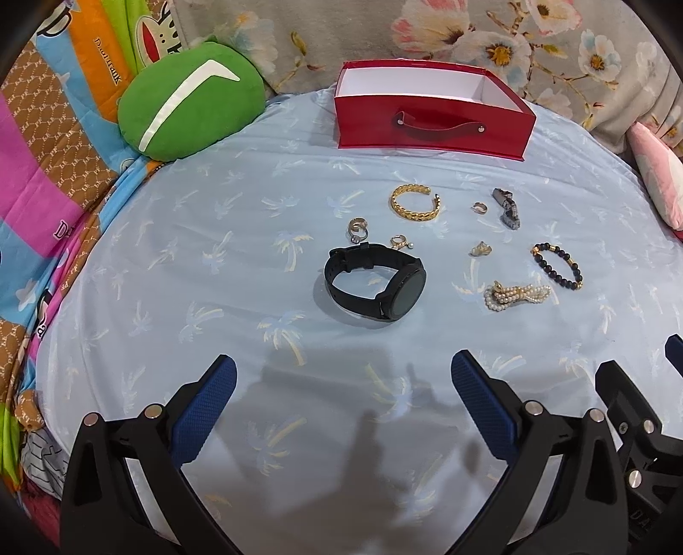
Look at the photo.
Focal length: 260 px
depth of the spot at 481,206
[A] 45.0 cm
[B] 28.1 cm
B
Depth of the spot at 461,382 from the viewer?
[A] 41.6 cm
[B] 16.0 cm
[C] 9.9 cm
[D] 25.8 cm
C
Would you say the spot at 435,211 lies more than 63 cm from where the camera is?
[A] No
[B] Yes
A
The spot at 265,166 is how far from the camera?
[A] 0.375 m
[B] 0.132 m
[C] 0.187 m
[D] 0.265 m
A
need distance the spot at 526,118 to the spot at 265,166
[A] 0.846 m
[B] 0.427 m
B
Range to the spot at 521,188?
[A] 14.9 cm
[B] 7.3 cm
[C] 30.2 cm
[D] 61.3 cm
C
